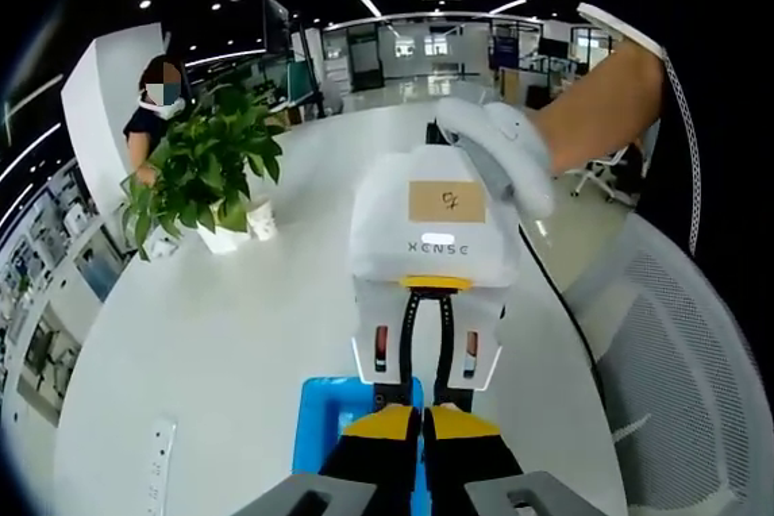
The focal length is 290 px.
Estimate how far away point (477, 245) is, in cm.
9.2
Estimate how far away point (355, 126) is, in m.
1.127
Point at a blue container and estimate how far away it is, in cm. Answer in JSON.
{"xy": [334, 404], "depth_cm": 29.2}
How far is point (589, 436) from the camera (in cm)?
23.7
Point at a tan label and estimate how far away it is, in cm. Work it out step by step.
Pixel: (435, 201)
Edges: (409, 201), (484, 201)
Apparent size = 484 - 409 = 75 px
True size ≈ 2.5 cm
Depth = focal length * true size / apparent size = 290 * 2.5 / 75 = 9.7 cm
